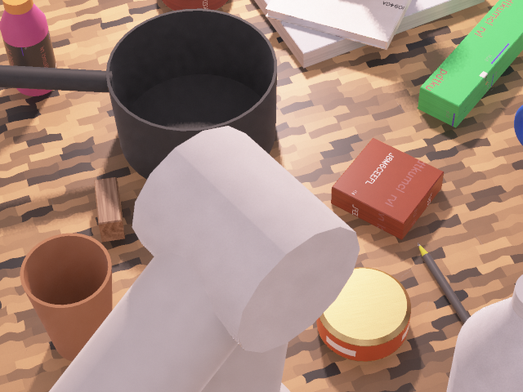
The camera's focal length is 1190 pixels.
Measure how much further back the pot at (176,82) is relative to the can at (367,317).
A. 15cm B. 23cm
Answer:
B.
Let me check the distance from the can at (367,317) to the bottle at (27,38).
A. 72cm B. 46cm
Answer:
B.
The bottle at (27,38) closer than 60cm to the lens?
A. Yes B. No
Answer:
B.
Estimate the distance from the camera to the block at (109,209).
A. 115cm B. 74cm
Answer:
A.
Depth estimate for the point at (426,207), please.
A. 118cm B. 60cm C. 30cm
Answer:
A.
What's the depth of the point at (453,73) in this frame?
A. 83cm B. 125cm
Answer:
B.
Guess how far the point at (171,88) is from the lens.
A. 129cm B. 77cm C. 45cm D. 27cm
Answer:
A.
